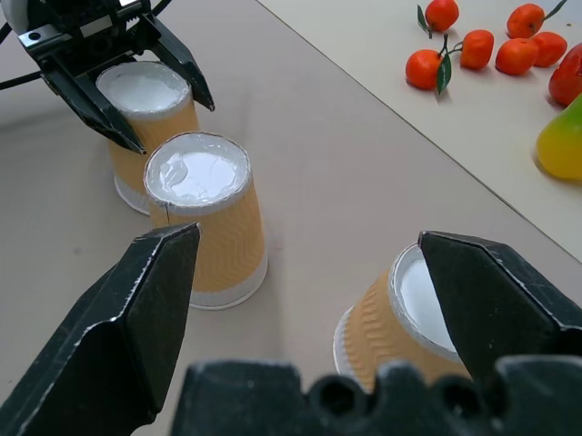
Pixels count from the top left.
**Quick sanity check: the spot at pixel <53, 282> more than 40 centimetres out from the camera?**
Nope.

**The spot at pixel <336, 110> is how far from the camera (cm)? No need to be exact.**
36 centimetres.

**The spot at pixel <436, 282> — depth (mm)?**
94 millimetres.

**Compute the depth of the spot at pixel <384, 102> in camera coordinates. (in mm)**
372 millimetres.

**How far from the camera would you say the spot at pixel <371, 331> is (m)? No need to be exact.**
0.16 metres.

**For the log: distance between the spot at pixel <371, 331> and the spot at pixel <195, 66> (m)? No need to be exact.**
0.19 metres.

